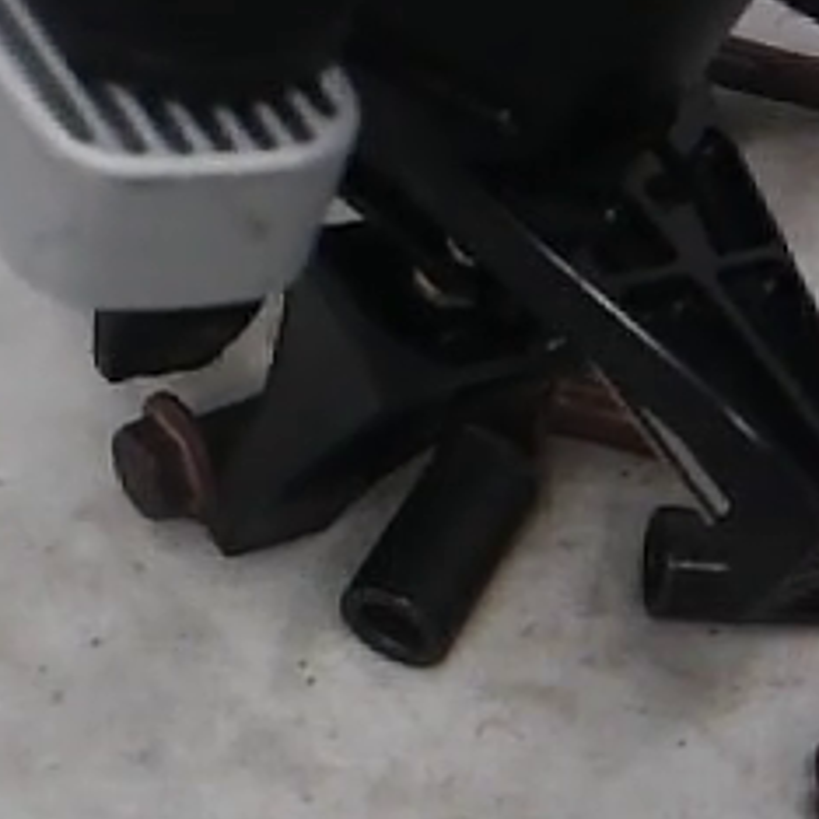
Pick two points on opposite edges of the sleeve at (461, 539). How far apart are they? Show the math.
Actual size ≈ 1.7 cm
Opposite edges: (402, 503), (501, 563)
Size in the image = √((501 − 402)² + (563 − 503)²) = 116 px
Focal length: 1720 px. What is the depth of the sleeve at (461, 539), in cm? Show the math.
Distance from the camera = focal length × actual size / size in the image = 1720 × 1.7 / 116 = 25.2 cm
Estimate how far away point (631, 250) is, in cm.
19.3
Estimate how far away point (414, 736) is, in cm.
25.4
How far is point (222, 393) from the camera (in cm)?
27.7
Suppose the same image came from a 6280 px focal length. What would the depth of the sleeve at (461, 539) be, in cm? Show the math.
Distance from the camera = focal length × actual size / size in the image = 6280 × 1.7 / 116 = 92.0 cm
